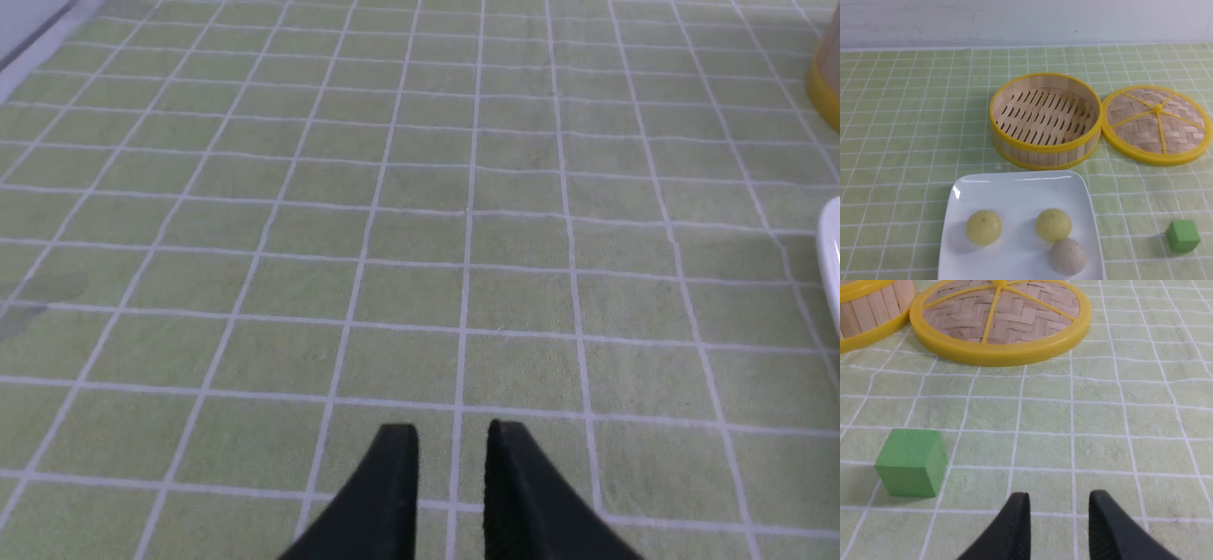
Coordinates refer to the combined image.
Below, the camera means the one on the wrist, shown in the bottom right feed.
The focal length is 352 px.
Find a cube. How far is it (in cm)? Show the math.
Location: (910, 463)
Edge pixels: (876, 461), (947, 464)
Size in pixels = sqrt((947 - 876)**2 + (464 - 461)**2) = 71 px
True size ~ 5.1 cm
Distance from the camera = focal length * true size / size in pixels = 352 * 5.1 / 71 = 25.3 cm
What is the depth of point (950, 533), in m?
0.233
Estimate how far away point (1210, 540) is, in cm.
23.2
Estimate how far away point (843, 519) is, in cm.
24.0
